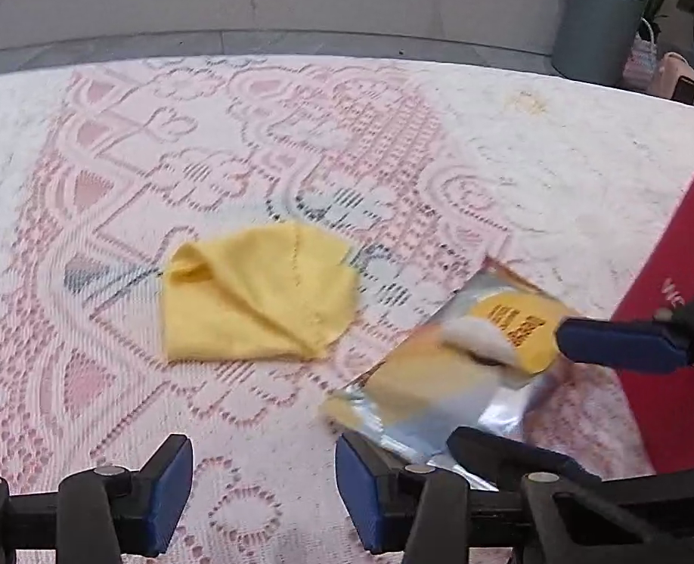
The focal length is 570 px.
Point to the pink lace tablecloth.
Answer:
[125,170]

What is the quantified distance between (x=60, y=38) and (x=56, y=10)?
0.290ft

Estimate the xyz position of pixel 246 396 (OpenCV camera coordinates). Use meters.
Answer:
(-0.041, 0.048, 0.228)

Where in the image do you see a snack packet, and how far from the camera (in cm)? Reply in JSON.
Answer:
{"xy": [456, 367], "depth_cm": 21.9}

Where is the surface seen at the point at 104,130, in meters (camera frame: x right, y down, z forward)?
(-0.162, -0.106, 0.350)

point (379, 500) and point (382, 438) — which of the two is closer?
point (379, 500)

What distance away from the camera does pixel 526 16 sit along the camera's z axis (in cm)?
162.1

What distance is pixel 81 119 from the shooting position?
0.357 metres

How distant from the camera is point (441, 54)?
156.7 centimetres

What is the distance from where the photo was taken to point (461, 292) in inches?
10.25

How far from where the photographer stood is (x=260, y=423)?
22.0cm

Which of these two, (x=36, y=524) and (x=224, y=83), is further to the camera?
(x=224, y=83)

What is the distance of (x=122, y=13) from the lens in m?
1.343

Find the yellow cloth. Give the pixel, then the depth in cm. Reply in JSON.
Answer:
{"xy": [255, 299], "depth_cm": 24.9}

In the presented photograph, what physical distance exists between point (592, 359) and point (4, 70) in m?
1.549

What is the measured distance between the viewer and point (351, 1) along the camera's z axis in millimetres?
1495

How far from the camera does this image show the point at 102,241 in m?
0.276

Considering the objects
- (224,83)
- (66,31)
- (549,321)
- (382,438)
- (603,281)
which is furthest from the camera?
(66,31)

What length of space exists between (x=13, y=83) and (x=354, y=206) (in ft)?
1.013

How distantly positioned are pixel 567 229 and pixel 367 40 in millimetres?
1387
